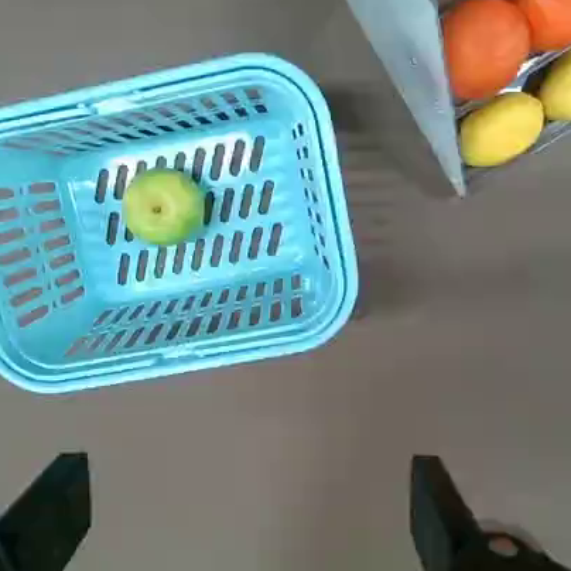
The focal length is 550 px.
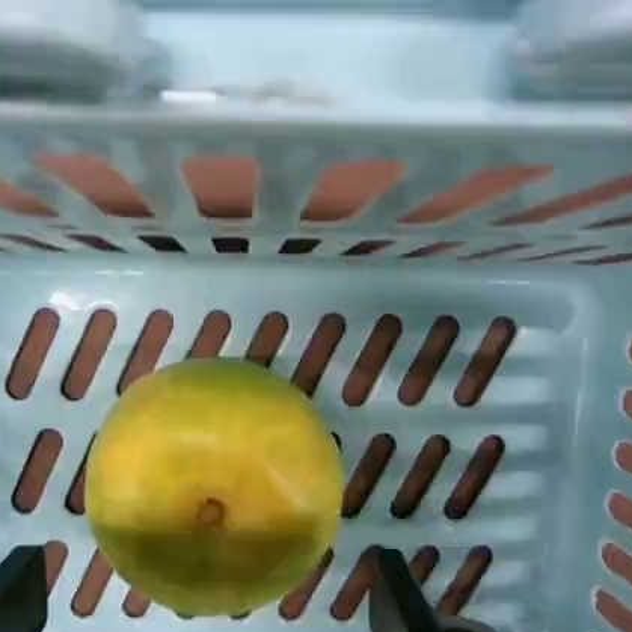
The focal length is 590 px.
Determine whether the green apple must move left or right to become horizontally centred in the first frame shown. right
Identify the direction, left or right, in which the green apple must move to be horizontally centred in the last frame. right
